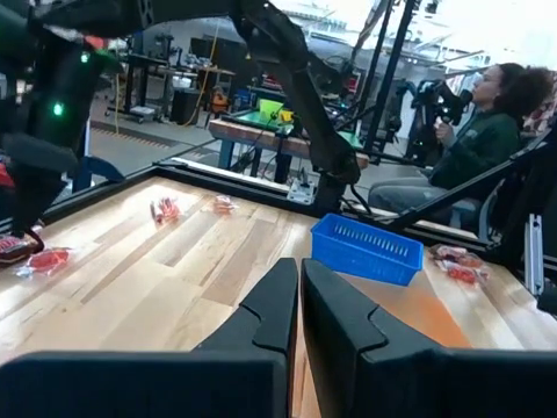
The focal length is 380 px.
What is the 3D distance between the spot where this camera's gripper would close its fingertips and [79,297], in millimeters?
341

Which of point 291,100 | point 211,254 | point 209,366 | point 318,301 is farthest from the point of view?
point 291,100

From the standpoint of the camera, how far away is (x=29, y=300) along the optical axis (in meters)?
0.350

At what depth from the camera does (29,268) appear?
0.393 m

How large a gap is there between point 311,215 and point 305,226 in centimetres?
7.0

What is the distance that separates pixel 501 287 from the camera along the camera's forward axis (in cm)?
63.2

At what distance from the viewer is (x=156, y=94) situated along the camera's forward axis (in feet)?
15.898

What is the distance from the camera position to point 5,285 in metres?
0.361

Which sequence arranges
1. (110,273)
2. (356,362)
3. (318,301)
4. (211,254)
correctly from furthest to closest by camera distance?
(211,254)
(110,273)
(318,301)
(356,362)

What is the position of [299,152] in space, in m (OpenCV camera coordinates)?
(0.100, -0.264, 1.779)

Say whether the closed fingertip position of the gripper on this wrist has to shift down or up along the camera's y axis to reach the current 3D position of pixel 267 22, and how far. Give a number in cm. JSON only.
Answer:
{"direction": "up", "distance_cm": 26.6}

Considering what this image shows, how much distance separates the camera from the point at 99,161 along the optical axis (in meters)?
0.651

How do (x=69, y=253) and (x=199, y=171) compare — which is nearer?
(x=69, y=253)

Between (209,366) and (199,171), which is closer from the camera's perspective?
(209,366)

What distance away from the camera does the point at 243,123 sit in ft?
6.192

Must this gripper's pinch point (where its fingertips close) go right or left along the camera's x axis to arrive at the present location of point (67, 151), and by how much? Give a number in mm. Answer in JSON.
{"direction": "left", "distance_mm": 198}

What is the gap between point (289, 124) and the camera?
1967mm

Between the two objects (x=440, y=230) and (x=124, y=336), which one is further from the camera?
(x=440, y=230)

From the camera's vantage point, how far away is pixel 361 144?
1.943 m

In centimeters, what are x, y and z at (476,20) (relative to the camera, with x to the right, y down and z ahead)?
(223.2, -212.9, 428.7)

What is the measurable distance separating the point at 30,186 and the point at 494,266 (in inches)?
29.91

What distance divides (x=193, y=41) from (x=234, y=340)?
4.794 metres

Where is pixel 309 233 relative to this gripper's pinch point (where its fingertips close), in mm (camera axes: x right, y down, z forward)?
(47, 24, 561)

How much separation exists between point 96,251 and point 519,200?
0.721 meters

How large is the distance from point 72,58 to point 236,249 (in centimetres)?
31.3

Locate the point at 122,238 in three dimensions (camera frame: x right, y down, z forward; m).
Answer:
(-0.212, 0.040, 0.504)

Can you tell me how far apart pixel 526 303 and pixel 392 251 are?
0.225 metres
